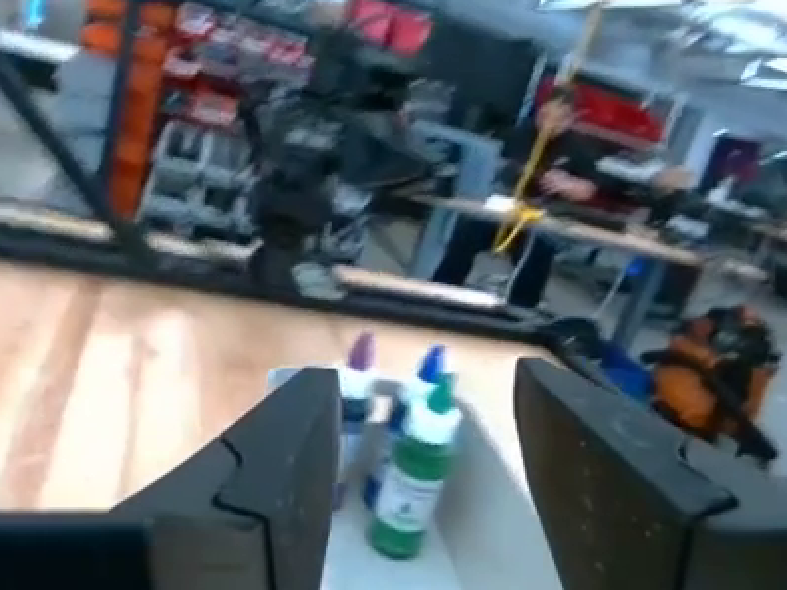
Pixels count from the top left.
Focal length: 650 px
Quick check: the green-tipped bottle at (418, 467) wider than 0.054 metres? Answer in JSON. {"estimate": false}
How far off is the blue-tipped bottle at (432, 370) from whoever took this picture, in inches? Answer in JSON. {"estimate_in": 15.7}
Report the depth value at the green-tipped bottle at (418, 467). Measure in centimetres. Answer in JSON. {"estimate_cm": 37.0}
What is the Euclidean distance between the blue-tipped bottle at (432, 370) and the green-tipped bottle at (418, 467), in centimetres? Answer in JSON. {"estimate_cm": 6.0}
